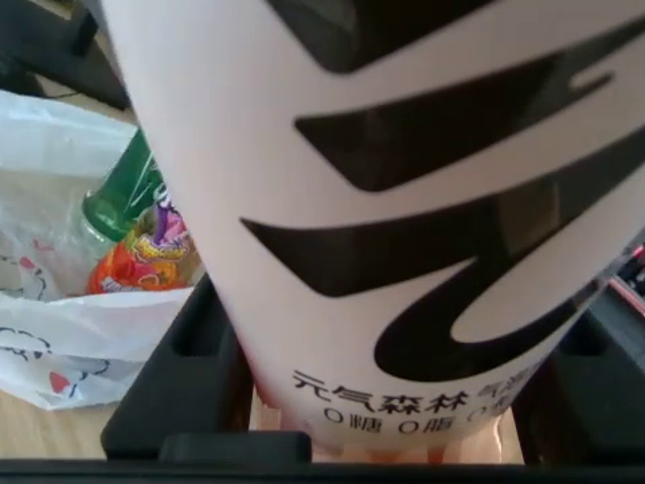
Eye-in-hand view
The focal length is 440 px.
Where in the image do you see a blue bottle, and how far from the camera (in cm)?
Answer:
no blue bottle in view
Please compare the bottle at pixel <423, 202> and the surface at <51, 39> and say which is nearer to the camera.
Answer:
the bottle at pixel <423, 202>
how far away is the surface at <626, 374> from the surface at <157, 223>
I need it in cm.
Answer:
approximately 29.1 cm
